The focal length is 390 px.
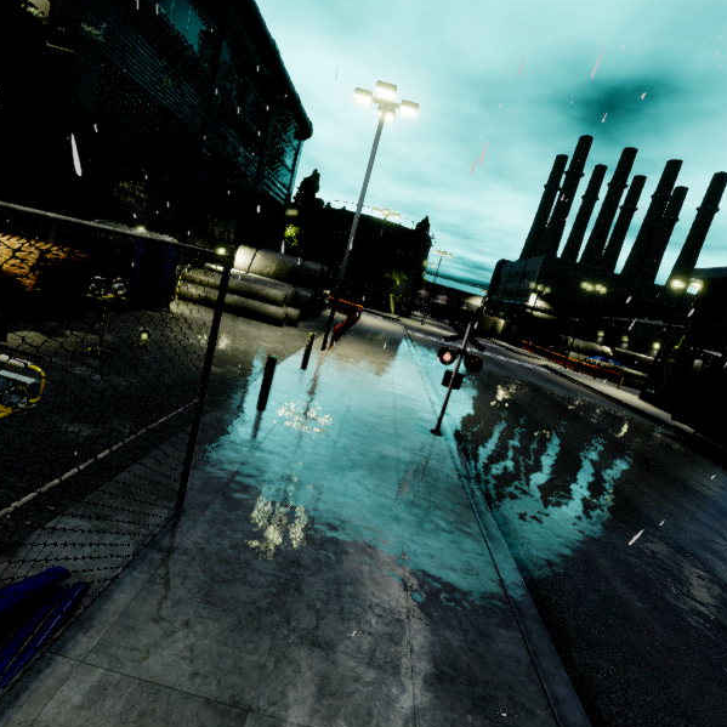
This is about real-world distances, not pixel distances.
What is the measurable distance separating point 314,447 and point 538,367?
3715 cm

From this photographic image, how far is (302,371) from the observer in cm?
1211

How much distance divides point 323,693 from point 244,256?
25.2m

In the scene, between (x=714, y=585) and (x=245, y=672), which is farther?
(x=714, y=585)

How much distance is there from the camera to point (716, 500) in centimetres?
1164

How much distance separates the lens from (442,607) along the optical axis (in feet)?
14.0

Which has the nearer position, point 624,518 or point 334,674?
point 334,674

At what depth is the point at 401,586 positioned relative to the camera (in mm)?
4389

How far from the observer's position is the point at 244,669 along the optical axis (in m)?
3.08

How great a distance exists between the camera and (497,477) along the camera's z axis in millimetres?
8841

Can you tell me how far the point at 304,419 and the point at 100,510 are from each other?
4.42 metres

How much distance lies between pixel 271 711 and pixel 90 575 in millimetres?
1976

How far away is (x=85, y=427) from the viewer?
6038mm

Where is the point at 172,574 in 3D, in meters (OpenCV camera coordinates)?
(-1.81, 2.01, 3.73)

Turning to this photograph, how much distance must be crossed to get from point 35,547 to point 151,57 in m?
17.9

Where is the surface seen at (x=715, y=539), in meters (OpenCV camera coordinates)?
(7.87, 3.93, 8.78)

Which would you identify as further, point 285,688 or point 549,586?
point 549,586

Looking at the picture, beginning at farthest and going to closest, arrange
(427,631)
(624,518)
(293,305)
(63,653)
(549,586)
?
(293,305)
(624,518)
(549,586)
(427,631)
(63,653)

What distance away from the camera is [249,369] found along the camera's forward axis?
1134 centimetres

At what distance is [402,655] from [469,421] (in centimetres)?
969

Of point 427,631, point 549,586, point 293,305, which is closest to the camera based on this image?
point 427,631

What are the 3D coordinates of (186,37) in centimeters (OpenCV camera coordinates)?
(-753, -1387, 1621)

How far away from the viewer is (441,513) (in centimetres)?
613
